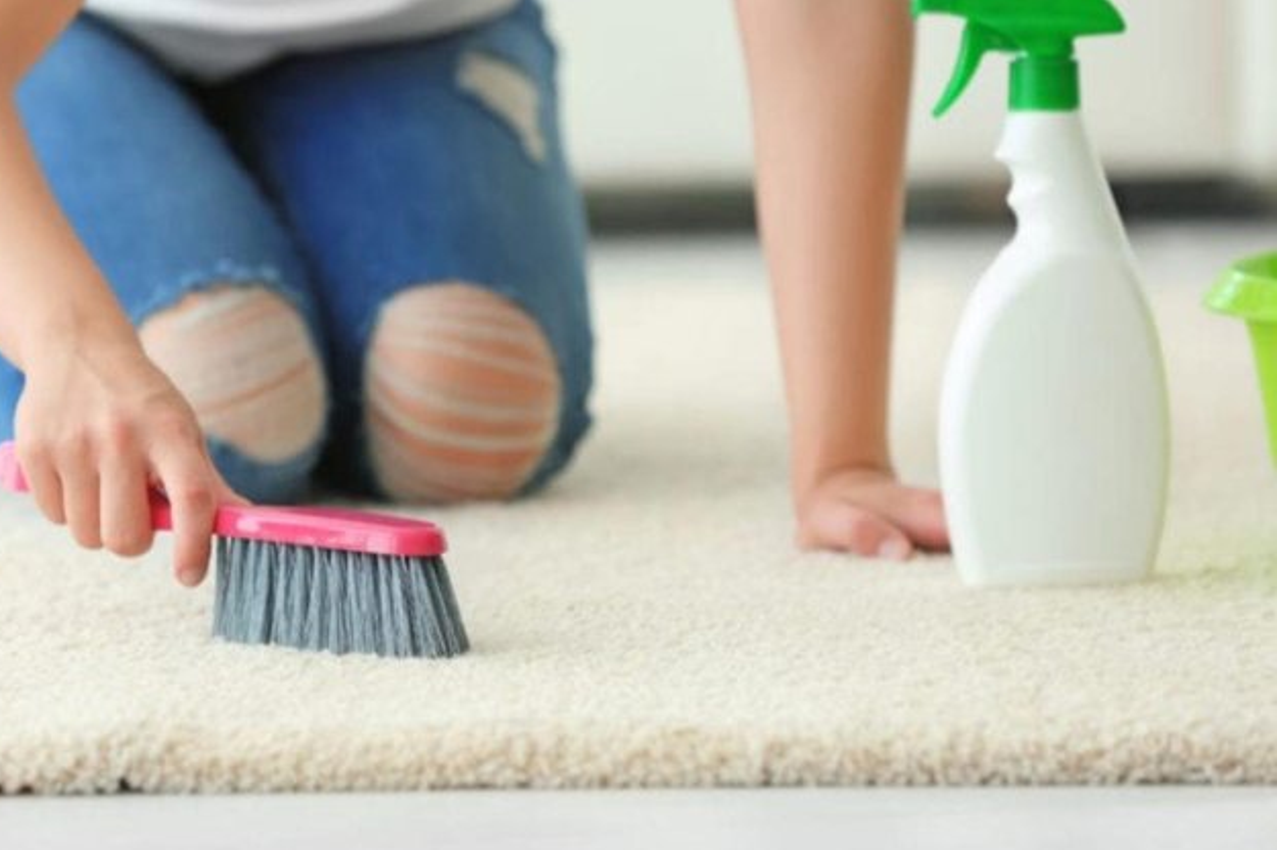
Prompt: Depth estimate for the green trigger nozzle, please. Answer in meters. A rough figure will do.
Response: 1.9 meters

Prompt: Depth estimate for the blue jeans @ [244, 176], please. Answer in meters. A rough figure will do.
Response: 2.4 meters

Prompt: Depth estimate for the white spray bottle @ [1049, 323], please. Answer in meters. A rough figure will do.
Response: 1.9 meters

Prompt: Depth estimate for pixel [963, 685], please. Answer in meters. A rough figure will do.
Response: 1.8 meters

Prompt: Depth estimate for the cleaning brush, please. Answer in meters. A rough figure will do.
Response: 1.8 meters

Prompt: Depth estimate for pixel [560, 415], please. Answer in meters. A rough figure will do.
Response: 2.4 meters

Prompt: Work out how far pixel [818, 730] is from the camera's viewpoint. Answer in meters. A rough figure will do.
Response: 1.7 meters

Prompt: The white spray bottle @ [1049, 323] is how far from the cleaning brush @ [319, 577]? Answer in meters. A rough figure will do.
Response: 0.3 meters

